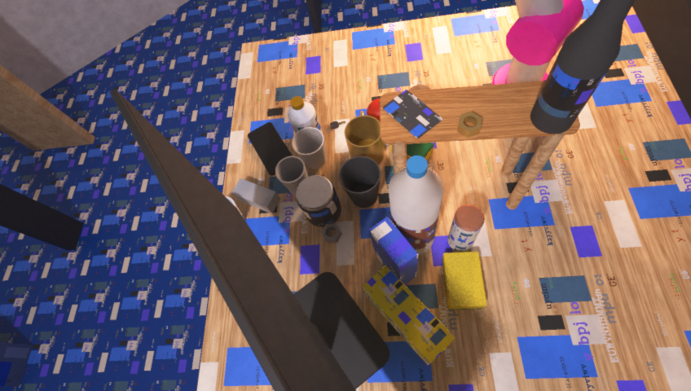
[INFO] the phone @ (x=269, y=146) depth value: 38.1 inches
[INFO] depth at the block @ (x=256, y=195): 34.5 inches
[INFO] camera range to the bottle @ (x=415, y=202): 22.9 inches
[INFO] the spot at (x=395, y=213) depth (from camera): 25.1 inches
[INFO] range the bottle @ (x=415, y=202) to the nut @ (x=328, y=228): 12.0 inches
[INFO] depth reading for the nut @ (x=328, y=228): 33.1 inches
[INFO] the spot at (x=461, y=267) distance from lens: 29.1 inches
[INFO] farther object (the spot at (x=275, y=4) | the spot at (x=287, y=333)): the spot at (x=275, y=4)
